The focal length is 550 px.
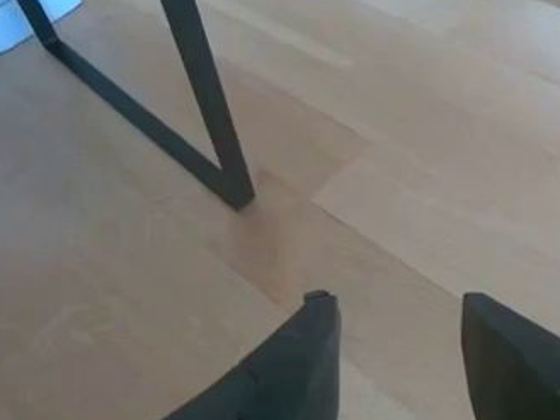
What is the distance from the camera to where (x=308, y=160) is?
10.71 inches

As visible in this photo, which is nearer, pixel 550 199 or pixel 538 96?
pixel 550 199

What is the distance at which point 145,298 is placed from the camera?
0.774 feet

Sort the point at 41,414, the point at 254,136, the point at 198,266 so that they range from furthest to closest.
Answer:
the point at 254,136
the point at 198,266
the point at 41,414

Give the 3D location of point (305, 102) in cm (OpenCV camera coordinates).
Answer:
(1.5, -5.7, 29.9)

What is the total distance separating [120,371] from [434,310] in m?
0.122

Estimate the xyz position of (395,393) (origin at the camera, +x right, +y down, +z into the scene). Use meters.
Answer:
(0.041, 0.065, 0.192)

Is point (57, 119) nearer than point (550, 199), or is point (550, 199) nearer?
point (550, 199)

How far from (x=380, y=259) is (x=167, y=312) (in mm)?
89

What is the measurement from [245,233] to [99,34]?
0.193 m

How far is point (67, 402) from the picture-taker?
0.212 m

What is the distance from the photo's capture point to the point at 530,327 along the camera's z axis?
8.5 cm

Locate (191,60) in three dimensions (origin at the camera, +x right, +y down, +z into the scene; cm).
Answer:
(-2.9, -5.1, 19.8)

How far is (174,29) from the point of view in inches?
7.43

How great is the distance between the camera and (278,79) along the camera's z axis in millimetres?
315

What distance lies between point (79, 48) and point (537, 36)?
274 millimetres

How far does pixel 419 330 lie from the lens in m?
0.206

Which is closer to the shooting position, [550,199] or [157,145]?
[550,199]

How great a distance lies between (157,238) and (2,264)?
67 mm

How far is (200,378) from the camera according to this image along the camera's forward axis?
0.209 meters

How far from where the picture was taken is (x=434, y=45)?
31.6 cm

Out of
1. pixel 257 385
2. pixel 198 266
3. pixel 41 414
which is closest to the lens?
pixel 257 385

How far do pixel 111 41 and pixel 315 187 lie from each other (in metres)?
0.181
